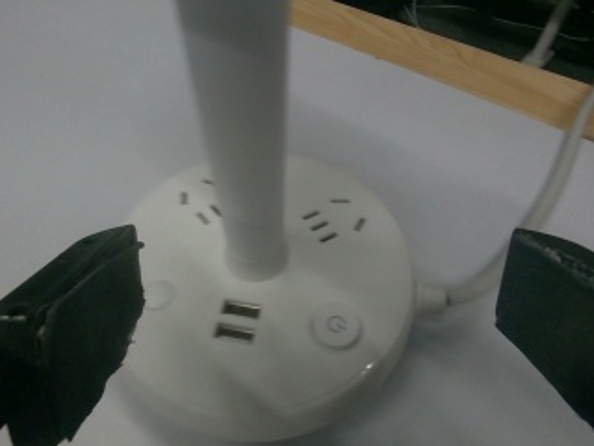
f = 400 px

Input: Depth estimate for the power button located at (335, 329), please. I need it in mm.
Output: 133 mm
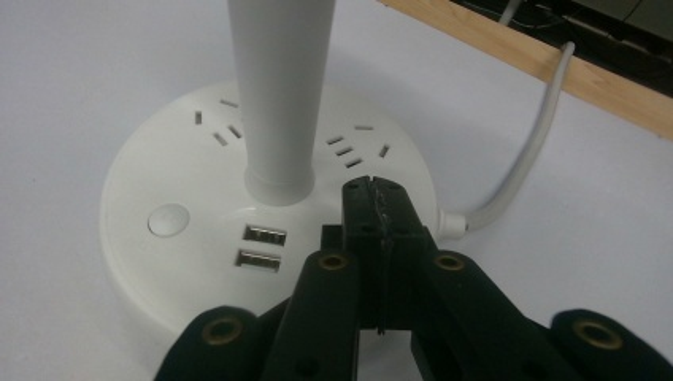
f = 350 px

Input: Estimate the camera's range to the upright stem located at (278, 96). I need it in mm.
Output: 82 mm
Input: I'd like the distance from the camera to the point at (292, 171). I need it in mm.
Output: 107 mm
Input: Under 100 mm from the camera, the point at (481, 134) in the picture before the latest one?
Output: No
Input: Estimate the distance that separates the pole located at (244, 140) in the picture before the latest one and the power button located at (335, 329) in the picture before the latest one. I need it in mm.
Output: 70 mm
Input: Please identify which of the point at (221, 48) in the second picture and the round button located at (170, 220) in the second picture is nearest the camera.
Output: The round button located at (170, 220) in the second picture
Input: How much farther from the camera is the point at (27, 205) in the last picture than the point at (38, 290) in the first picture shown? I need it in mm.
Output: 72 mm
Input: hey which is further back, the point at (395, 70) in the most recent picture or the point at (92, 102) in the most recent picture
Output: The point at (395, 70) in the most recent picture
